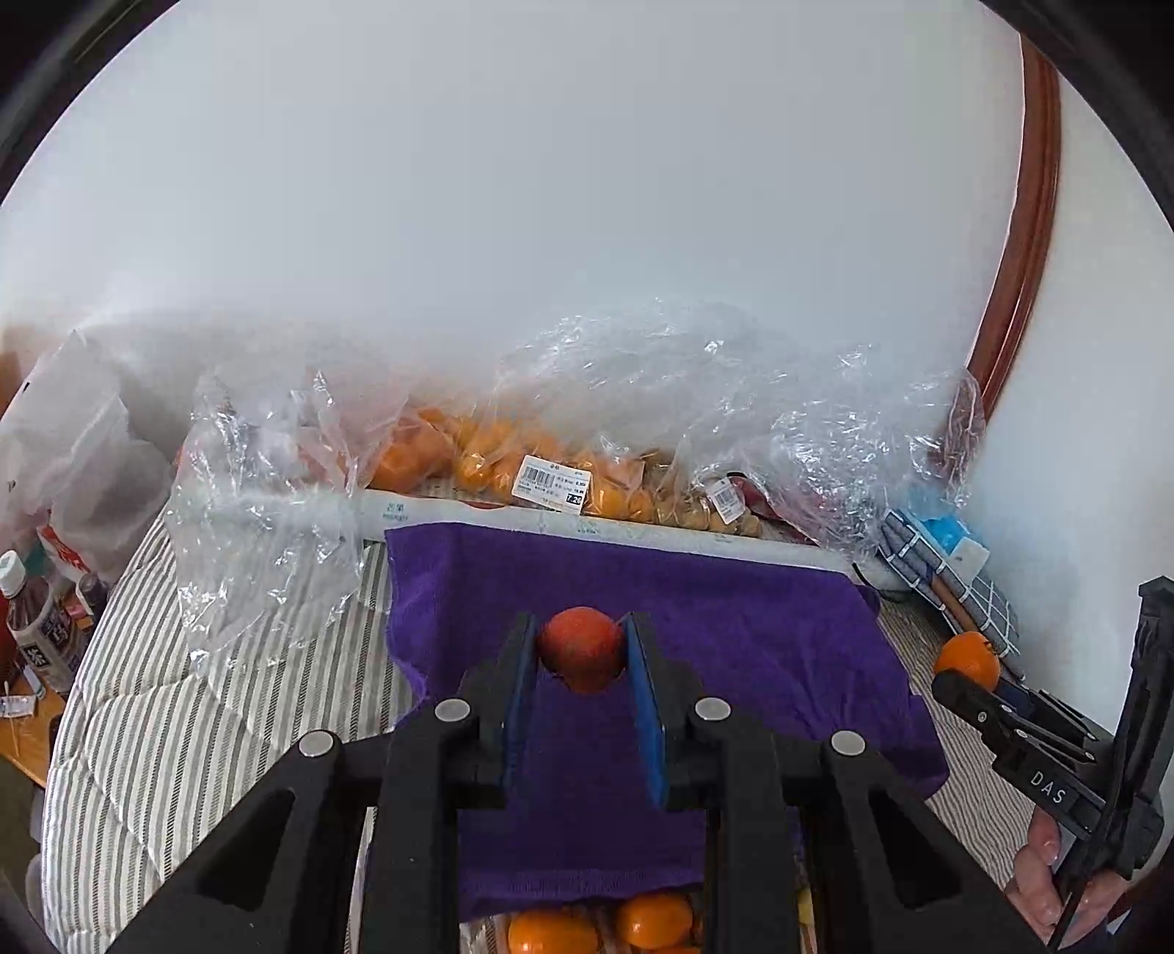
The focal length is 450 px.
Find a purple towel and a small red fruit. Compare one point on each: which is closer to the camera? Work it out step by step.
Purple towel: pixel (780, 641), depth ≈ 30.0 cm
Small red fruit: pixel (580, 643), depth ≈ 11.4 cm
Comparison: 11.4 < 30.0
Closer to the camera: small red fruit
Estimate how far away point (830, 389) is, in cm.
36.5
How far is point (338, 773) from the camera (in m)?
0.060
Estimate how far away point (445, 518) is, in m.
0.278
